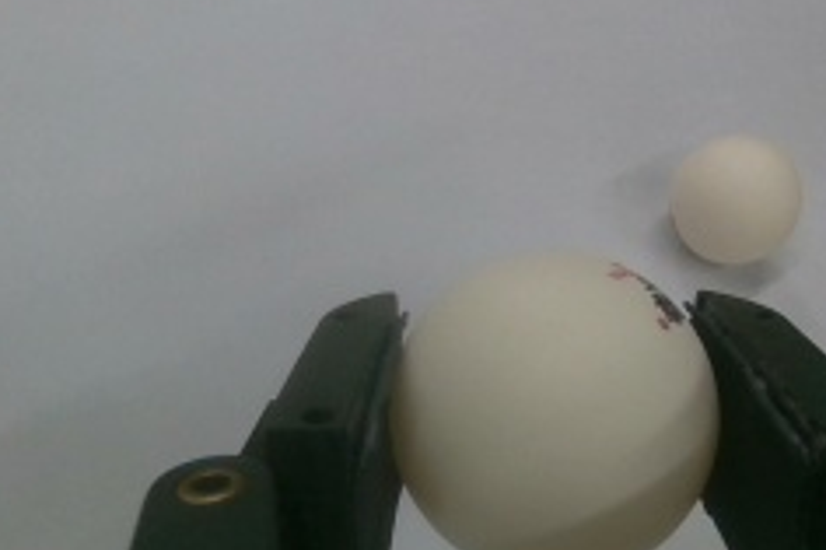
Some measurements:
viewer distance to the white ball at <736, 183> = 21.8cm
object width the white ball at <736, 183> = 3.6cm
